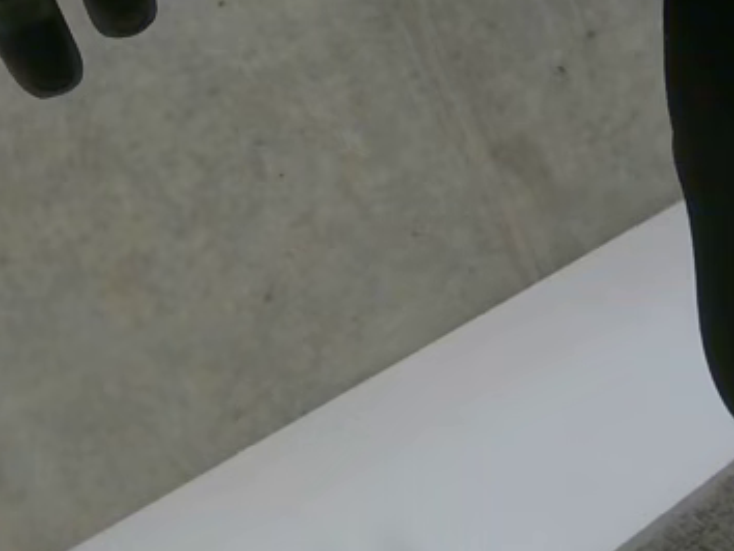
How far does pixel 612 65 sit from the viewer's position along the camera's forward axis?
2.298 ft

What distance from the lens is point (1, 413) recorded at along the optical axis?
61.1 cm

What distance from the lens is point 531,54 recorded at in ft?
2.240

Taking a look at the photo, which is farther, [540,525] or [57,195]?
[57,195]

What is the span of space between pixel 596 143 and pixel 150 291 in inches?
15.48

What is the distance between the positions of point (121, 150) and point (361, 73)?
196mm

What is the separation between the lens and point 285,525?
489 millimetres

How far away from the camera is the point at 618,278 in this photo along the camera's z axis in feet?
2.027

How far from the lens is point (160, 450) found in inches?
25.23

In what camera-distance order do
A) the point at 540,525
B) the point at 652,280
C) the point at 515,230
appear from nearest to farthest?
the point at 540,525
the point at 652,280
the point at 515,230

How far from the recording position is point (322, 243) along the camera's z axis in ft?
2.152

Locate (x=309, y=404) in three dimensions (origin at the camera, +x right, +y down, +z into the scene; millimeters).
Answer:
(-46, 106, 665)

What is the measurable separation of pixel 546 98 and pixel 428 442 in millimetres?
335

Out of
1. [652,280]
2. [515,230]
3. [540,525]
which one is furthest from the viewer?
[515,230]

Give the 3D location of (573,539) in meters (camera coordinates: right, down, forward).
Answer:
(0.088, 0.113, 0.345)

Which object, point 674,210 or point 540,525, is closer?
point 540,525

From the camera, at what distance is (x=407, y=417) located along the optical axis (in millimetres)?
557

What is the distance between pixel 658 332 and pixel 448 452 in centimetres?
14.8

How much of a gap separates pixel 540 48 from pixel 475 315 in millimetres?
231

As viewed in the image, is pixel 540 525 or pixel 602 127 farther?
pixel 602 127

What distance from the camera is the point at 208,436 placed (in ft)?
2.128

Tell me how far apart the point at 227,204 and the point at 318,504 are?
25.5 cm

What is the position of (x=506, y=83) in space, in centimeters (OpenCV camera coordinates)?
(11.7, -16.0, 68.0)
